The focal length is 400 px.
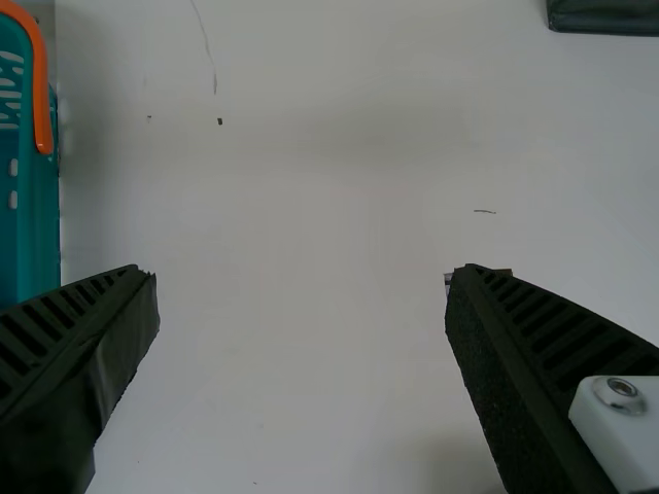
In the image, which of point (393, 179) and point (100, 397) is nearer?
point (100, 397)

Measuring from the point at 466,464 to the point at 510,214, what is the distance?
0.230 metres

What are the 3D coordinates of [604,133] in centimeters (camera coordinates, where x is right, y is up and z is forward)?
(29.6, 11.5, 42.7)

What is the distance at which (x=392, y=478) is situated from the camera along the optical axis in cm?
32.7

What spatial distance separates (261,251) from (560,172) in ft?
1.026

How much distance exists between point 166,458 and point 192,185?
0.213m

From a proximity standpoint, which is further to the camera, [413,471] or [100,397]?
[413,471]

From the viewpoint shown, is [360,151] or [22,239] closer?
[22,239]

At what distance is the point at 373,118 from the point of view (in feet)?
1.239

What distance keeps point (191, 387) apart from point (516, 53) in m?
0.452

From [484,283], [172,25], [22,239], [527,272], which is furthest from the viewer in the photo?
[527,272]

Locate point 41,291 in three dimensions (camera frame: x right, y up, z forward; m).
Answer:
(-0.189, -0.034, 0.261)

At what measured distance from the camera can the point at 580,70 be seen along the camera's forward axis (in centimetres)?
43.5

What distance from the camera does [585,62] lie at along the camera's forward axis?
1.437ft

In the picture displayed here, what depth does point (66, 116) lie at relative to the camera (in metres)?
0.325

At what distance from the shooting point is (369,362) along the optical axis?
0.339m

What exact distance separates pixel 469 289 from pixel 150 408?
0.944ft

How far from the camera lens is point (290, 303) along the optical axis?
0.335m

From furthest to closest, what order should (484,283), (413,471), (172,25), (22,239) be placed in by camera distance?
1. (172,25)
2. (413,471)
3. (22,239)
4. (484,283)

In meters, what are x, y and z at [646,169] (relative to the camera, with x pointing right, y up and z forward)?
(0.342, 0.077, 0.429)

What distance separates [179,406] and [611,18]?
1.872ft

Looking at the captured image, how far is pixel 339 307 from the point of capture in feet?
1.123

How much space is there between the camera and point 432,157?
38.3 cm
